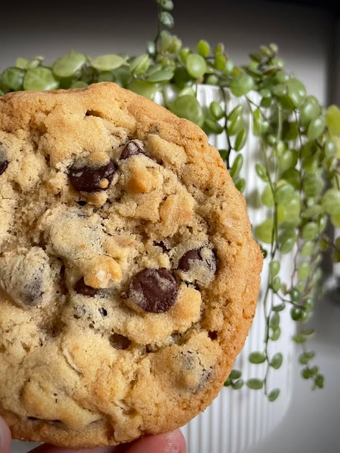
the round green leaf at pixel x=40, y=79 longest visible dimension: 1.2 centimeters
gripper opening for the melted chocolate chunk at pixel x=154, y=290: 1.2 centimeters
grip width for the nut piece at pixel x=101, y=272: 0.9 centimeters
